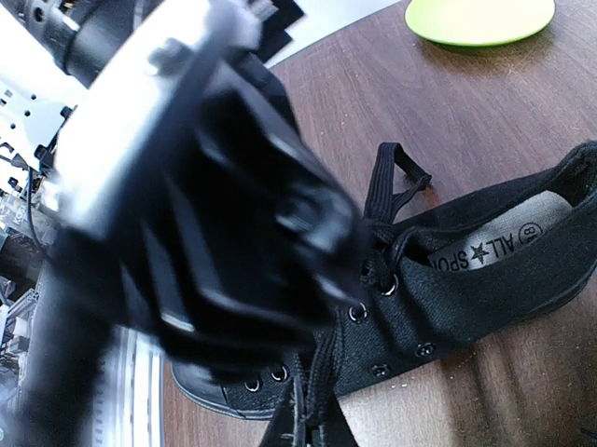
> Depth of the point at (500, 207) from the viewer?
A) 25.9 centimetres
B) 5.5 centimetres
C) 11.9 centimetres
C
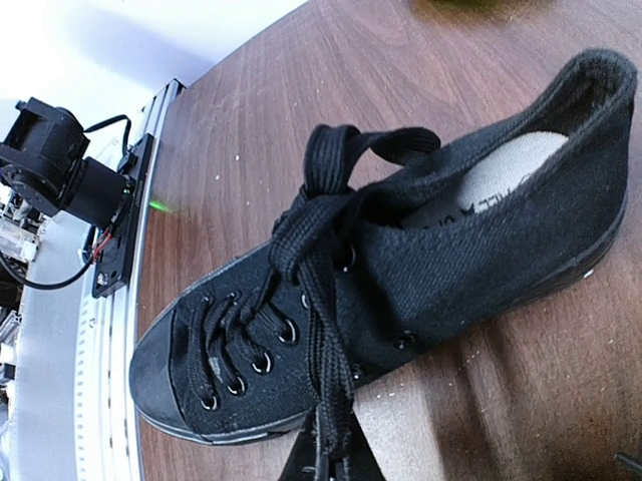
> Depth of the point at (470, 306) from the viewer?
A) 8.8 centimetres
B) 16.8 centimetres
A
